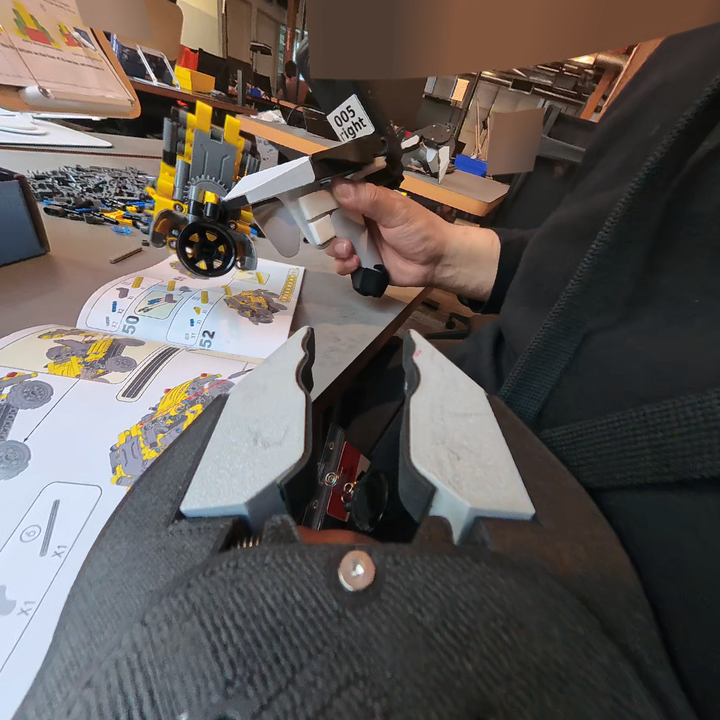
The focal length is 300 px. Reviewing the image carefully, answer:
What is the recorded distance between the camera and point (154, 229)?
0.592 feet

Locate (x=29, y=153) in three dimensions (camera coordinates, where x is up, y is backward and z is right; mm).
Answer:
(289, -422, -462)

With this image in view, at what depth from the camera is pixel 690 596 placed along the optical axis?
7.5cm

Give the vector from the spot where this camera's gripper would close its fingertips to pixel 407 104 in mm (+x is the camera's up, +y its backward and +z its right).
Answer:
(1299, -1399, 242)

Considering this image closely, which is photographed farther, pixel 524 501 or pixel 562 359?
pixel 562 359

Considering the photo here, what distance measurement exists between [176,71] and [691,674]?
9.029ft

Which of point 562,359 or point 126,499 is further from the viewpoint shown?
point 562,359

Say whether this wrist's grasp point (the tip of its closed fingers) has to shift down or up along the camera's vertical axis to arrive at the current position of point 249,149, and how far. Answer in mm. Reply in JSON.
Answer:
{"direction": "up", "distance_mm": 123}

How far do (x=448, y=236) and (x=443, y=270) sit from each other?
36 mm

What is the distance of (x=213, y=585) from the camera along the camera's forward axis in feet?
0.16

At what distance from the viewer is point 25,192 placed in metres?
0.22

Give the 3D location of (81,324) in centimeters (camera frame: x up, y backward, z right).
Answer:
(2.2, -19.0, -17.5)

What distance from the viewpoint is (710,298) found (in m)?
0.11

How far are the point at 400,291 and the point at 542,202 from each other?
3.300 feet

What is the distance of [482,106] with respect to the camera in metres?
4.76

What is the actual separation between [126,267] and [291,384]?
260 millimetres

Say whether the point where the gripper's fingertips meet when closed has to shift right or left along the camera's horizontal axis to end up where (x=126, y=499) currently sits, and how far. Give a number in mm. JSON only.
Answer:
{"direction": "left", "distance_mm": 49}

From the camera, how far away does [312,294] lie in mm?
307

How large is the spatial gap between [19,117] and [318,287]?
66.8cm

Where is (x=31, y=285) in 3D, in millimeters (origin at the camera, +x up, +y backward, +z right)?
(53, -213, -231)

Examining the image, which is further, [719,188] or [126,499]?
[719,188]

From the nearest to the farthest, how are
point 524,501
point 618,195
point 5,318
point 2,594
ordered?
point 524,501 < point 2,594 < point 618,195 < point 5,318

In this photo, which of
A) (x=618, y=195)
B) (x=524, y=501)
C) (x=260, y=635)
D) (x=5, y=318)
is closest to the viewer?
(x=260, y=635)

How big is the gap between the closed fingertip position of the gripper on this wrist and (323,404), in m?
0.08

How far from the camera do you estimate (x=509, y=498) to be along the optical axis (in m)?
0.06

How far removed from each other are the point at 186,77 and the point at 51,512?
2.66 m

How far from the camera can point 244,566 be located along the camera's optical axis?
50 millimetres
